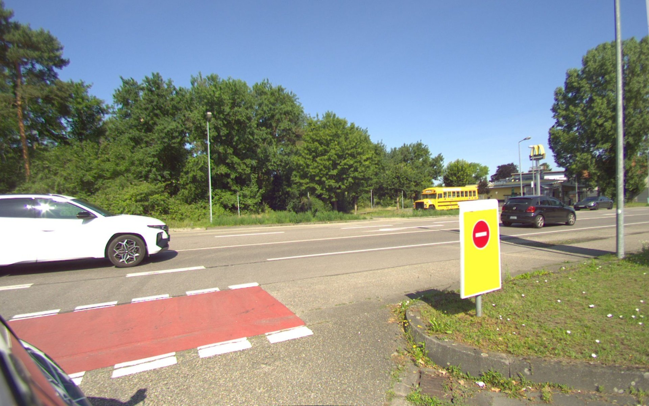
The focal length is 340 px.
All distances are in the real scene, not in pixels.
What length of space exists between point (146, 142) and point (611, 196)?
223ft

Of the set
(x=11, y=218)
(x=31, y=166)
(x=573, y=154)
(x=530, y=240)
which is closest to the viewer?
(x=11, y=218)

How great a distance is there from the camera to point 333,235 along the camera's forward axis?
12405 mm

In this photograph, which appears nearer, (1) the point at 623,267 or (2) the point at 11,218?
(1) the point at 623,267

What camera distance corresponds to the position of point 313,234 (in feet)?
41.9

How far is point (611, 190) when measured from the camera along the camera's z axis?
54.4m

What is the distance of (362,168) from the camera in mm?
29016

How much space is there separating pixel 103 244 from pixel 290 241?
201 inches

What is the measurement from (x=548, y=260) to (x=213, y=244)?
8544 millimetres

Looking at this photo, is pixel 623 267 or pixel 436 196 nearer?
pixel 623 267

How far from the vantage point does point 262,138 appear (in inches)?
1401

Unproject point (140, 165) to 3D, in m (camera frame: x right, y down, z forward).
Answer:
(-14.80, -2.87, 27.91)

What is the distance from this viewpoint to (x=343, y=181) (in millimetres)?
29908

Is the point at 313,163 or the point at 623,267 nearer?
the point at 623,267

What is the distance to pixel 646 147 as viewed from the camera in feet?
182

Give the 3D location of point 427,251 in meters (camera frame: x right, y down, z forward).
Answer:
(2.64, 1.18, 8.25)

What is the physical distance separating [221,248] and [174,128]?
77.3 feet

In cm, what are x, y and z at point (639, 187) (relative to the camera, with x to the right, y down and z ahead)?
(6036, -256, 6360)

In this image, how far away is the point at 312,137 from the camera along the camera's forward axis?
30.1m

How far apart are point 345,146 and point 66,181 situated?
23.9m

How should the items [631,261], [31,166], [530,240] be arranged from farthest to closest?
[31,166], [530,240], [631,261]

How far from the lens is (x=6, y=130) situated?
115 feet

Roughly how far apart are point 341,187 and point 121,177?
17.9 meters
